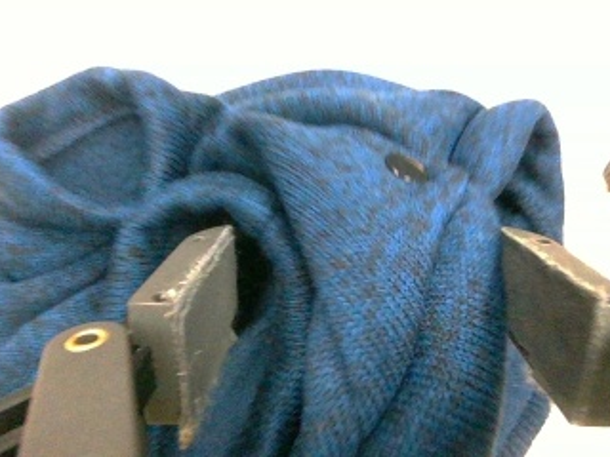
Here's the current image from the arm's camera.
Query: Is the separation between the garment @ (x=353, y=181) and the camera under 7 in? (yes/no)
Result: yes
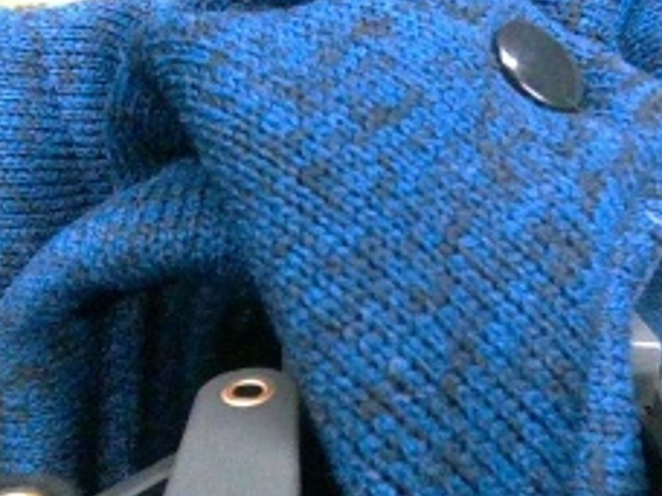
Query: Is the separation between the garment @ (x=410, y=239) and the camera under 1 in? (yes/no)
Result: no
